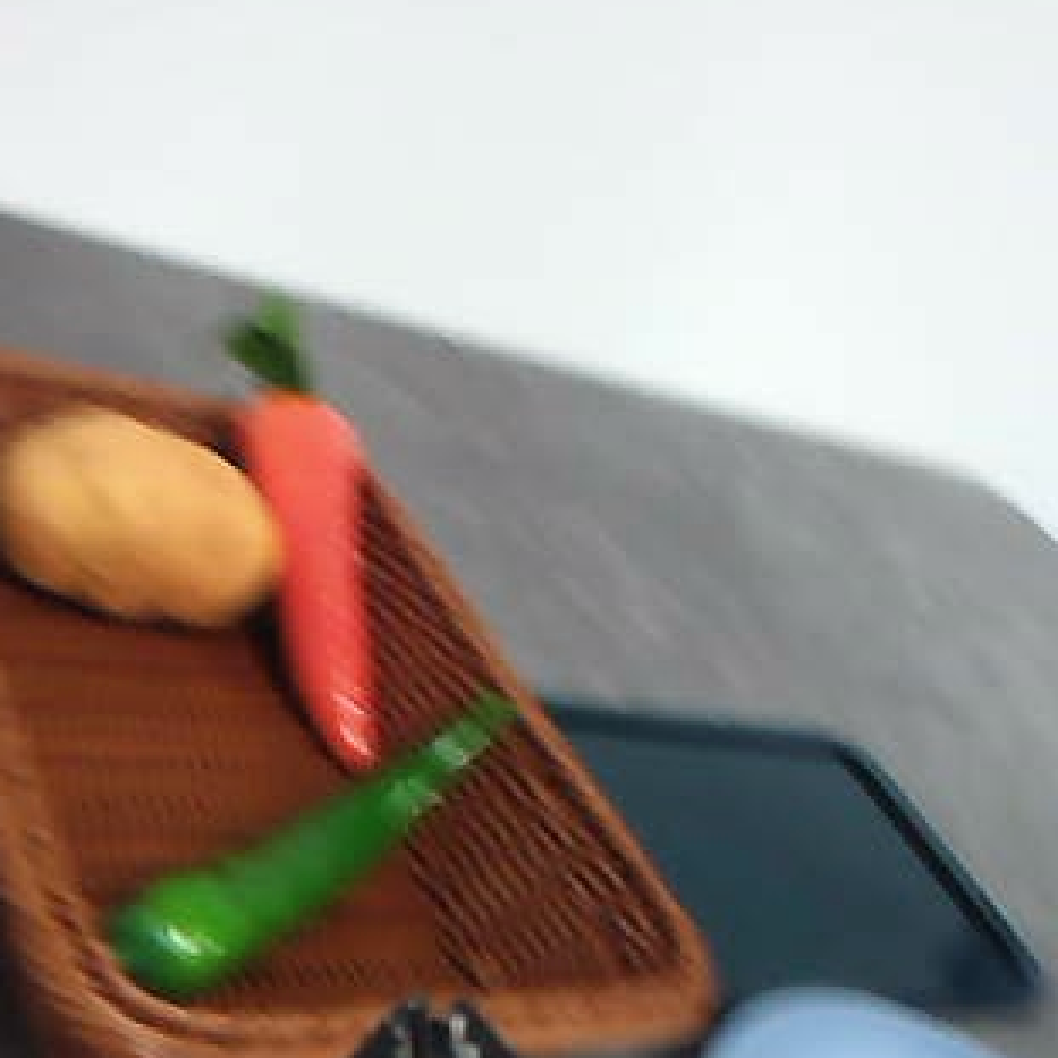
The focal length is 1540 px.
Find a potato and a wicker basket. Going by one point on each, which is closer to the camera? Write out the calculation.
Potato: at (130, 515), depth: about 47.3 cm
Wicker basket: at (73, 950), depth: about 32.1 cm
Compare the depths: 32.1 < 47.3
Closer: wicker basket
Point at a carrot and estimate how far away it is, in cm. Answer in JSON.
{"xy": [314, 539], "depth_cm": 51.4}
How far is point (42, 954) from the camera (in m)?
0.318
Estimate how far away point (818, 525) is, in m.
0.952
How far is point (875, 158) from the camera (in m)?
0.935
